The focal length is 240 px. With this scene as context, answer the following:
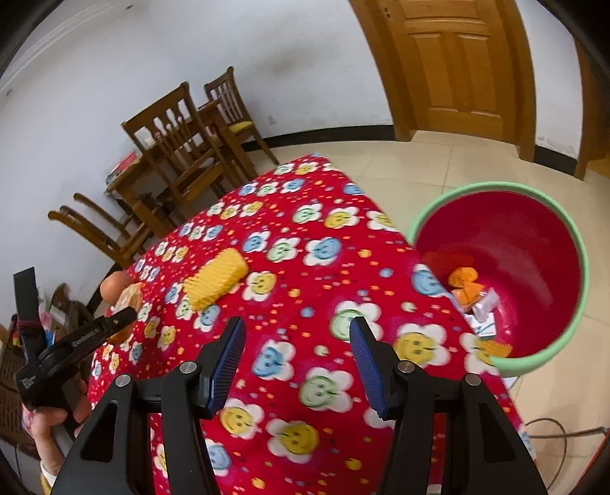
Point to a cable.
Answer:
(565, 435)

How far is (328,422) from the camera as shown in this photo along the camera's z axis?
0.431 ft

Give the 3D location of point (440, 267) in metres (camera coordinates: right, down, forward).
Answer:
(0.233, 0.011, 0.342)

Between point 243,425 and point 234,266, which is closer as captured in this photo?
point 243,425

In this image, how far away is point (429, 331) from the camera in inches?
5.69

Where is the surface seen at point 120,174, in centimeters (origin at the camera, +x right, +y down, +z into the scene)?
(-88.2, -42.2, 85.3)

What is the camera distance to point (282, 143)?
2.043 metres

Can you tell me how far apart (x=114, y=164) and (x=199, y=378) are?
254.0cm

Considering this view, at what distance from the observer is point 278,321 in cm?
20.4

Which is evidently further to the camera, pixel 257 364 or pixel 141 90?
pixel 141 90

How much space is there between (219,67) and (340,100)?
1237mm

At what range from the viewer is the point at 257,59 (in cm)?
134.8

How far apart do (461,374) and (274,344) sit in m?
0.147

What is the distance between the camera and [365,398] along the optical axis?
0.133 meters

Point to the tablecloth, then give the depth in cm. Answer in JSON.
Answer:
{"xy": [305, 267], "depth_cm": 23.1}

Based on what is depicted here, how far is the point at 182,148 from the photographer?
3.356 ft

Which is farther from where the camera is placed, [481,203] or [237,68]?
[237,68]

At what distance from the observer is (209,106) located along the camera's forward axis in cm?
109.9

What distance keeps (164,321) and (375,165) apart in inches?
54.81
